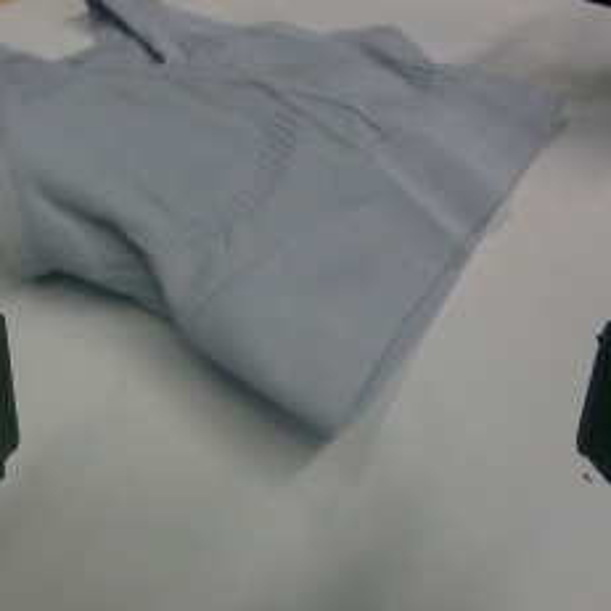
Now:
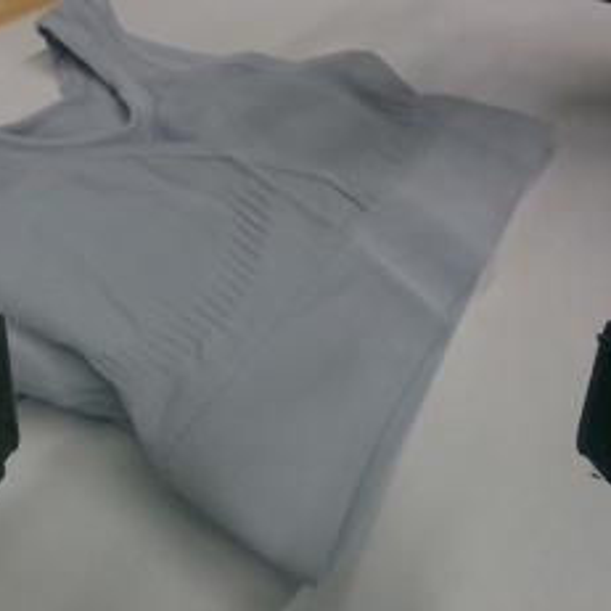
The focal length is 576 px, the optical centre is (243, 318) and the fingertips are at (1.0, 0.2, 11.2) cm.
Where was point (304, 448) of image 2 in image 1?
[324, 328]
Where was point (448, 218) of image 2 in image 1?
[466, 159]
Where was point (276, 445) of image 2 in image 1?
[298, 320]
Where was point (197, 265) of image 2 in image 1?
[227, 169]
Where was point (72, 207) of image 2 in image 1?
[111, 113]
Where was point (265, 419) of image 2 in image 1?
[288, 297]
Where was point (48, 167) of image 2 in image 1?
[90, 81]
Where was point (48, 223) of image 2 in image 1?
[88, 124]
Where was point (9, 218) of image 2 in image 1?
[51, 116]
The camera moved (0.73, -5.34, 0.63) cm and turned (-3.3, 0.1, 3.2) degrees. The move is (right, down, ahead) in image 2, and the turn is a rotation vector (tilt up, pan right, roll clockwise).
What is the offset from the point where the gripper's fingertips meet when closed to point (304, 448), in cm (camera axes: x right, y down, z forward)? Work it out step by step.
Same point in image 1: (324, 328)
Lens distortion: small
With the camera's turn undone = (324, 328) rotated by (3.3, -0.1, -3.2) degrees = (323, 290)
Shift in y = 290 - 448 = -158 px
Pixels from centre = 290 - 318 = -28 px
Depth = (focal length * move down - pixels from centre * move ahead) / shift = (576 * (-5.34) - (-28) * 0.63) / (-158) = (-3075.84 - (-17.64)) / (-158) = -3058.2 / (-158) = 19.4 cm
Right of the camera = (x - centre x) * depth / focal length = (304 - 243) * 19.4 / 576 = 2.1 cm
Down from the camera = (y - centre y) * depth / focal length = (448 - 318) * 19.4 / 576 = 4.4 cm
From the fingertips = (right, down, depth) - fingertips = (2.1, 4.4, 19.4) - (1.0, 0.2, 11.2) = (1.1, 4.2, 8.2) cm
If I closed now, would that point be between the fingertips? no
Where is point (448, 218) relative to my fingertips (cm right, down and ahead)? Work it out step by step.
Same point in image 1: (466, 159)
Lens distortion: small
With the camera's turn undone = (466, 159) rotated by (3.3, -0.1, -3.2) degrees = (459, 110)
Shift in y = 110 - 218 = -108 px
Pixels from centre = 110 - 318 = -208 px
Depth = (focal length * move down - pixels from centre * move ahead) / shift = (576 * (-5.34) - (-208) * 0.63) / (-108) = (-3075.84 - (-131.04)) / (-108) = -2944.8 / (-108) = 27.3 cm
Right of the camera = (x - centre x) * depth / focal length = (448 - 243) * 27.3 / 576 = 9.7 cm
Down from the camera = (y - centre y) * depth / focal length = (218 - 318) * 27.3 / 576 = -4.7 cm
From the fingertips = (right, down, depth) - fingertips = (9.7, -4.7, 27.3) - (1.0, 0.2, 11.2) = (8.7, -4.9, 16.1) cm
If I closed now, would that point be between the fingertips? no
